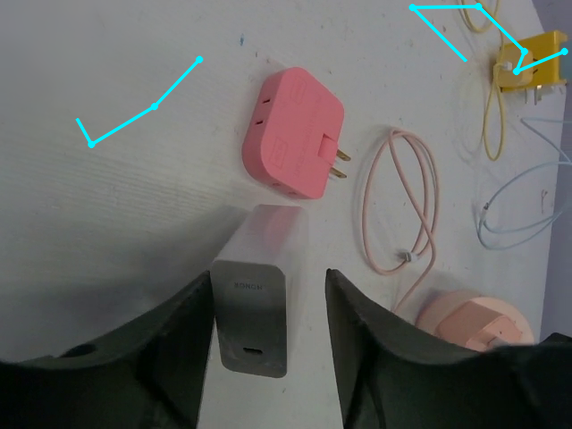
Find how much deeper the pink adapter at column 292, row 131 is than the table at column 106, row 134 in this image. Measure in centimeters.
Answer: 4.7cm
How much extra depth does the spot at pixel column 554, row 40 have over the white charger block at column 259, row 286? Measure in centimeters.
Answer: 27.6cm
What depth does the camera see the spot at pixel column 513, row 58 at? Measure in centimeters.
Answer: 39.6cm
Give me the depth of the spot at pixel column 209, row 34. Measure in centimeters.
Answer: 16.9cm
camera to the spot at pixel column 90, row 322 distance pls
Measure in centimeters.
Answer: 13.9cm
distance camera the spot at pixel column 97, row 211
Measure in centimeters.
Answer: 13.9cm
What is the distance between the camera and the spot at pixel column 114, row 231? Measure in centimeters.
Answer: 14.4cm
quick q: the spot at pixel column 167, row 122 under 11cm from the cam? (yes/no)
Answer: no
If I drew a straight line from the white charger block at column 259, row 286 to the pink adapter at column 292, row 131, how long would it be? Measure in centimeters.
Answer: 9.5cm
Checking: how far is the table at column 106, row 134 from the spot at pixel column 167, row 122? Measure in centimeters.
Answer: 2.7cm
